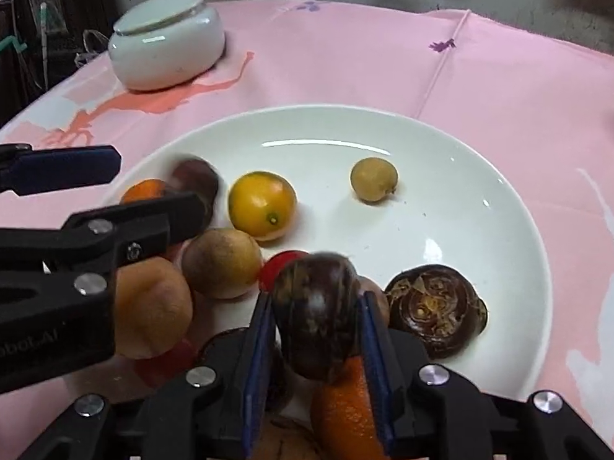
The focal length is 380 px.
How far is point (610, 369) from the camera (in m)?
0.14
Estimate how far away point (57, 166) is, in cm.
13.1
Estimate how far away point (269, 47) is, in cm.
40.3
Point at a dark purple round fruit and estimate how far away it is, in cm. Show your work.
Position in the image: (318, 318)
Opposite edges: (277, 326), (357, 310)
Span in the image = √((357 − 277)² + (326 − 310)²) = 82 px
True span ≈ 2.3 cm
Depth = focal length × true span / span in the image = 380 × 2.3 / 82 = 10.7 cm
